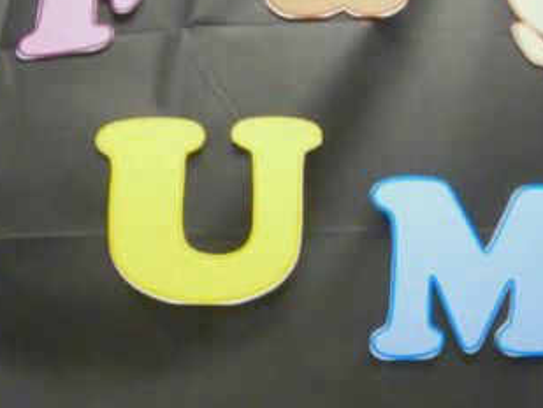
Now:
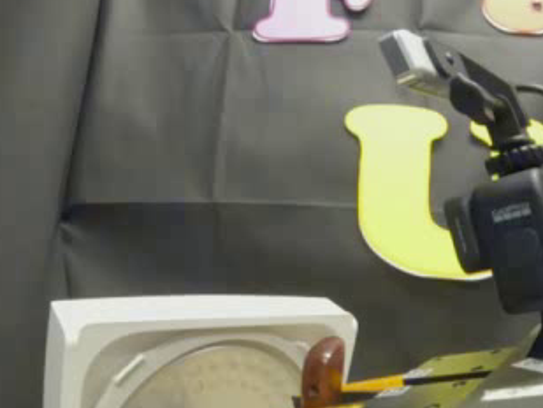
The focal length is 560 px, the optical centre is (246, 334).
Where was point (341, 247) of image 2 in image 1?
[97, 277]
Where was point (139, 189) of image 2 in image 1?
out of view
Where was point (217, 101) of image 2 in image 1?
out of view
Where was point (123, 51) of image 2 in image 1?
out of view
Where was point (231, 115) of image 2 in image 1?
out of view
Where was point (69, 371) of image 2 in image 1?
out of view
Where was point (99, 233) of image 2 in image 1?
out of view
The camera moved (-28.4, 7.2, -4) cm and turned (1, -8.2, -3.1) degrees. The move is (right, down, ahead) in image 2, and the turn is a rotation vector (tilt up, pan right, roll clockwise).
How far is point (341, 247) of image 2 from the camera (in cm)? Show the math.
In image 1: (97, 277)
Lens distortion: too large to triangulate
Estimated depth ≈ 94.7 cm
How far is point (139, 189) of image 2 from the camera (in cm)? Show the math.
In image 1: out of view, so can't triangulate
Estimated depth ≈ 100.8 cm
